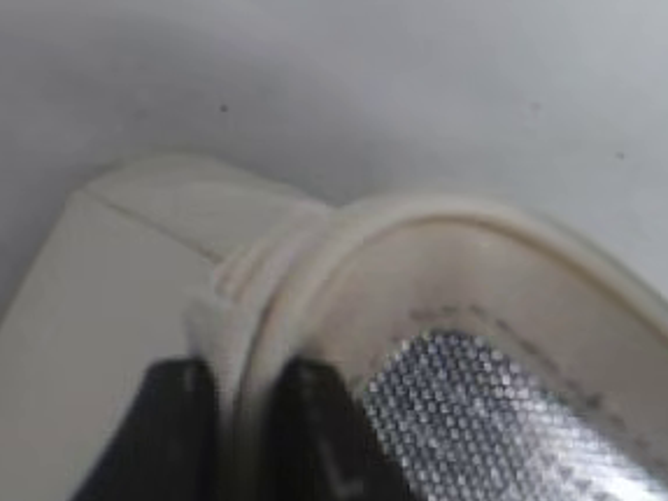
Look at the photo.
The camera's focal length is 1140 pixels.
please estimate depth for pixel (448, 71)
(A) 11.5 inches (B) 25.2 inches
A
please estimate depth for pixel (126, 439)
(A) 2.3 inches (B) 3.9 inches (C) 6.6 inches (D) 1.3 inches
B
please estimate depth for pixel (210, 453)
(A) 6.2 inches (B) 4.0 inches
B
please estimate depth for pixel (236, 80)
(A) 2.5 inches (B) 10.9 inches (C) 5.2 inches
B
